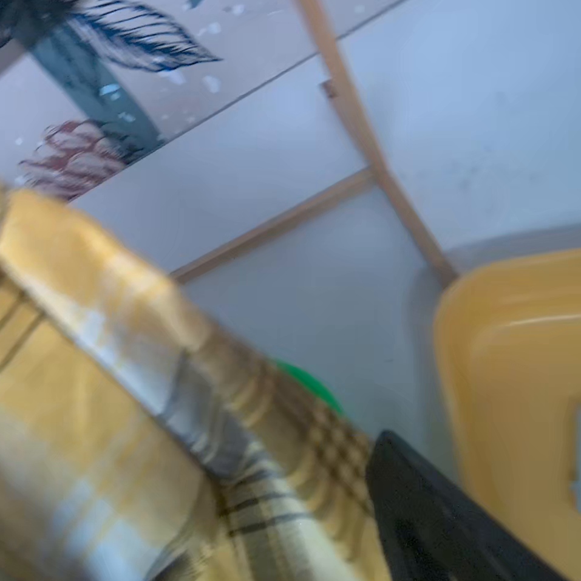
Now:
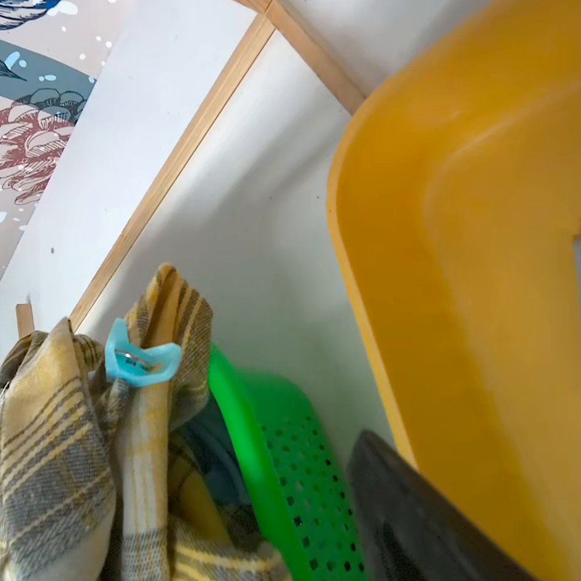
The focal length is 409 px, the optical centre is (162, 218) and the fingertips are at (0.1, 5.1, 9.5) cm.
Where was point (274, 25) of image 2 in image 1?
[376, 182]
